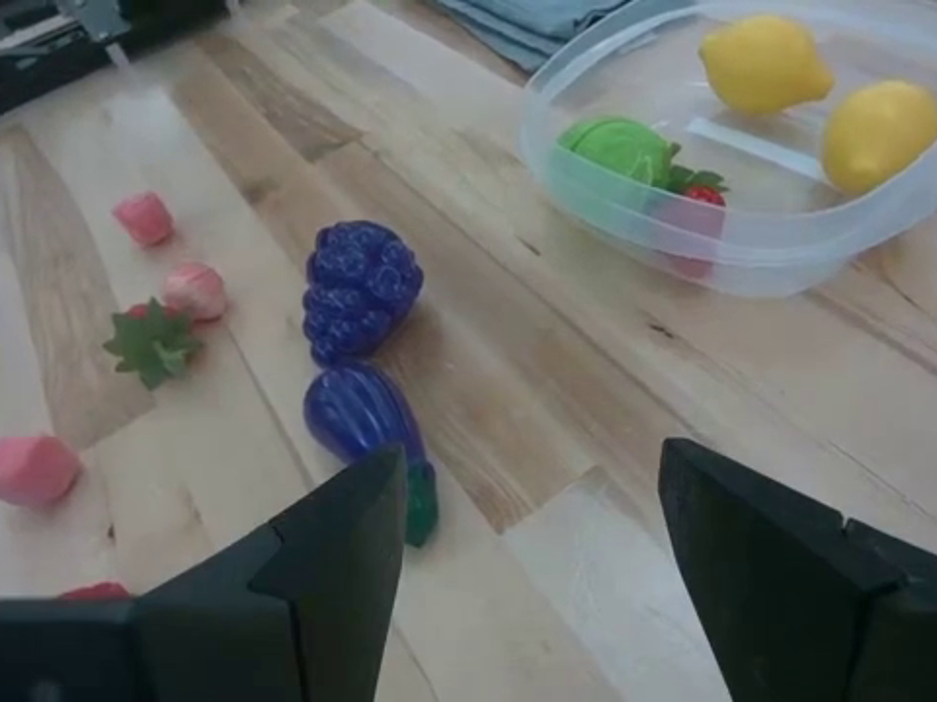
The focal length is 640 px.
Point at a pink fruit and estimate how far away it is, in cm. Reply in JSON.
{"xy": [32, 467], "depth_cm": 24.9}
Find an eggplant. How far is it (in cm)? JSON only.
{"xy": [358, 412], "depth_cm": 22.6}
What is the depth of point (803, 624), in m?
0.067
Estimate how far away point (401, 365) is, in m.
0.274
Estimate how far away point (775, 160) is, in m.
0.301
